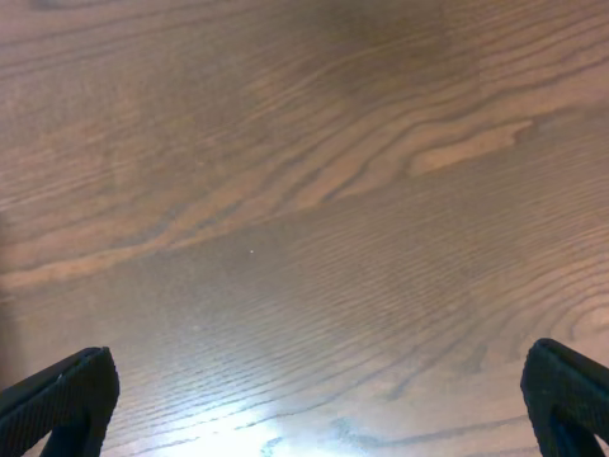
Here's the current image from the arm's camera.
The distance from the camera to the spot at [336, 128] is 14.5 in.
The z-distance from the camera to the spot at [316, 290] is 14.1 in.
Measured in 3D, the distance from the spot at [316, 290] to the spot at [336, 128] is 5.7 in.
